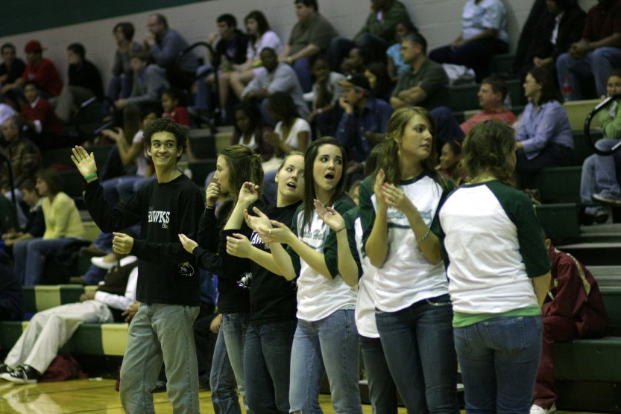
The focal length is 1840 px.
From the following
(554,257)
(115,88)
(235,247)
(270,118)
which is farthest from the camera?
(115,88)

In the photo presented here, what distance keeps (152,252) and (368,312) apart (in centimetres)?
146

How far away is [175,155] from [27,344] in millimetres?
6392

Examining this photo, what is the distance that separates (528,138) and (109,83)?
11.7 metres

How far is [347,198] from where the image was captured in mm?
6997

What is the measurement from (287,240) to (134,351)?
1.50m

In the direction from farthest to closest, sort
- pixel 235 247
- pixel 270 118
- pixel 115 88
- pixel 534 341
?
pixel 115 88
pixel 270 118
pixel 235 247
pixel 534 341

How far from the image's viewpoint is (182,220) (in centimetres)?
797

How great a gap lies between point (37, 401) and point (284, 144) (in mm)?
3878

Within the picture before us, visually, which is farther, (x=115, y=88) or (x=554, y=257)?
(x=115, y=88)

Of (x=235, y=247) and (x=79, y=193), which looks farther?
(x=79, y=193)

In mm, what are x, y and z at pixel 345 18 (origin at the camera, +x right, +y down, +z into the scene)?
(393, -2120, 20622)

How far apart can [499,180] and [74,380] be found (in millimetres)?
8603

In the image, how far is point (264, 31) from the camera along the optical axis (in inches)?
809

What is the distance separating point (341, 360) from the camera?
657 centimetres

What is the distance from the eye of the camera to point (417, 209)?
619 centimetres

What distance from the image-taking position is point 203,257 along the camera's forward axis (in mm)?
7623

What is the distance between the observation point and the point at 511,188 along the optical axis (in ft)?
18.9

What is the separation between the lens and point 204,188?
17773mm

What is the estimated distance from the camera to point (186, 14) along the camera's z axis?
23239 millimetres

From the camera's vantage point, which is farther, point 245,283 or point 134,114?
point 134,114

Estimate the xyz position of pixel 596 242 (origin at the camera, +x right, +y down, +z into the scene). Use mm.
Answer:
(1906, 236, 12278)

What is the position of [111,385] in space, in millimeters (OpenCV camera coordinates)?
(-1450, 1300, 13375)
